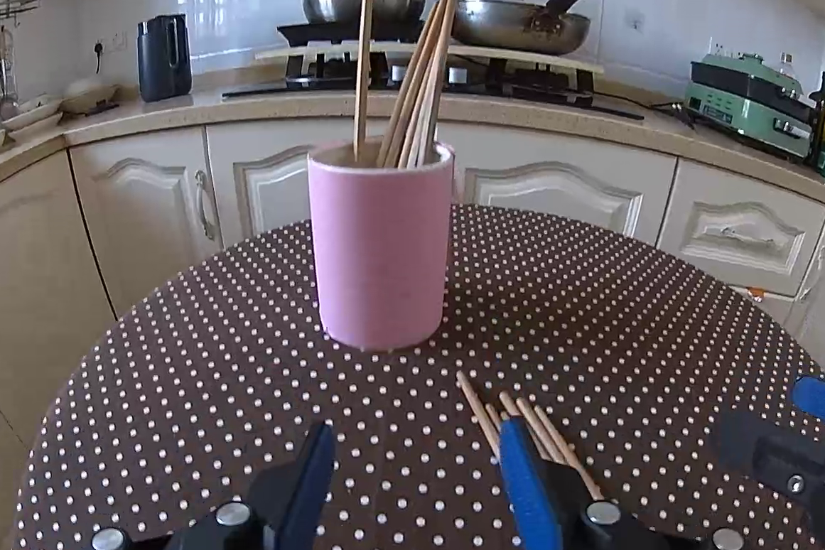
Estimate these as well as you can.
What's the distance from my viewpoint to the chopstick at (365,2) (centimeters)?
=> 25.3 centimeters
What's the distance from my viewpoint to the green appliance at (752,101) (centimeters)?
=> 61.9 centimeters
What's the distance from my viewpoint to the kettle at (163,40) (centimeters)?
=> 78.4 centimeters
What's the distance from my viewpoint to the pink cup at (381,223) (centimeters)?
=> 21.7 centimeters
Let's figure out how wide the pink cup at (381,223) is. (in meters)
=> 0.077 meters
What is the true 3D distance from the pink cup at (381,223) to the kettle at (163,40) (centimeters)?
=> 104.6 centimeters
